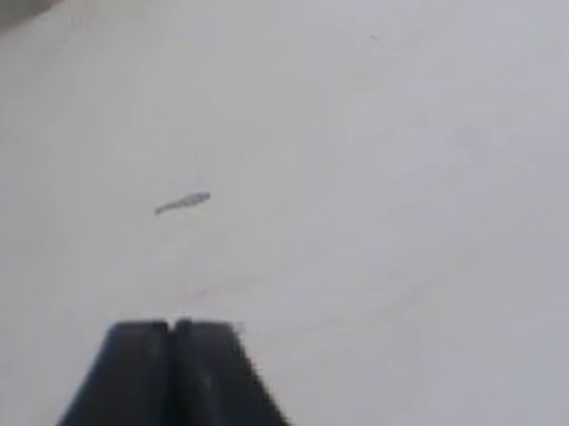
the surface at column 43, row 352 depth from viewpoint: 24.0 cm.
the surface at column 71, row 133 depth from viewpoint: 24.0 cm.
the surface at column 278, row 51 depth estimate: 26.0 cm.
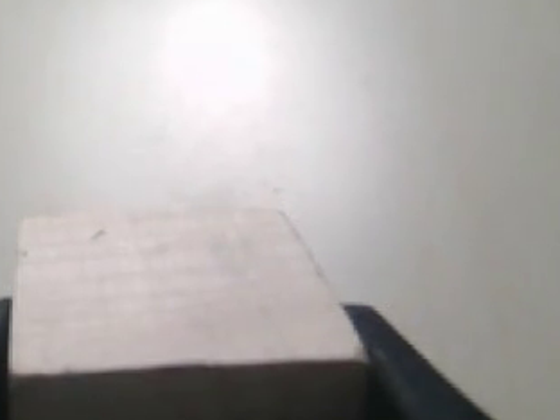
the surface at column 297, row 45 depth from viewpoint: 60.5 cm.
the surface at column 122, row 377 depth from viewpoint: 9.6 cm.
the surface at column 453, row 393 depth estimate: 9.8 cm.
